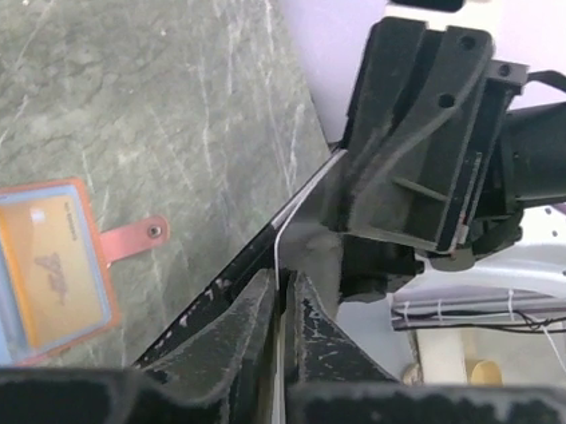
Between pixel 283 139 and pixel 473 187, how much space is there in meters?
0.397

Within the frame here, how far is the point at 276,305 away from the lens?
0.120 metres

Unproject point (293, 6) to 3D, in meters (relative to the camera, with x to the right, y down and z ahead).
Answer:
(0.015, -0.285, 0.728)

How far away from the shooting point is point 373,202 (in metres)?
0.191

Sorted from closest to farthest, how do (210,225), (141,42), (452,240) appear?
(452,240) → (141,42) → (210,225)

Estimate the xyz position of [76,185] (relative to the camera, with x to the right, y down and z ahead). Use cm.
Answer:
(-14.0, -1.8, 36.1)

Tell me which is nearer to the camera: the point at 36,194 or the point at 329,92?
the point at 36,194

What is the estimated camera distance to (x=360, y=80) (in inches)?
10.01

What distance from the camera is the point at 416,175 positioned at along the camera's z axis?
0.745ft

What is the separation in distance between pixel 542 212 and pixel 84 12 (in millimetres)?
379

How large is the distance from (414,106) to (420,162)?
0.083 ft

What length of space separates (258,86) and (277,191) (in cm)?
12.2

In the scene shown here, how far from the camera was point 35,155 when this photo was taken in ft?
1.116

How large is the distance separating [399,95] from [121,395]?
8.25 inches

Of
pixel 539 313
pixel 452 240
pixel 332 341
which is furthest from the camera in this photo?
pixel 539 313

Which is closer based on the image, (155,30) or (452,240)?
(452,240)

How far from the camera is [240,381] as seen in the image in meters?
0.075

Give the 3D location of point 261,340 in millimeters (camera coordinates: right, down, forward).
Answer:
(-4, 23, 95)

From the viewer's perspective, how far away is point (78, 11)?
0.390 meters

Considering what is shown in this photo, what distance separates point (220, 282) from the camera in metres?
0.478

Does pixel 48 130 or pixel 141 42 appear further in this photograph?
pixel 141 42

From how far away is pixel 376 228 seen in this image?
0.196m

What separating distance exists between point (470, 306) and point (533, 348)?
0.231 metres
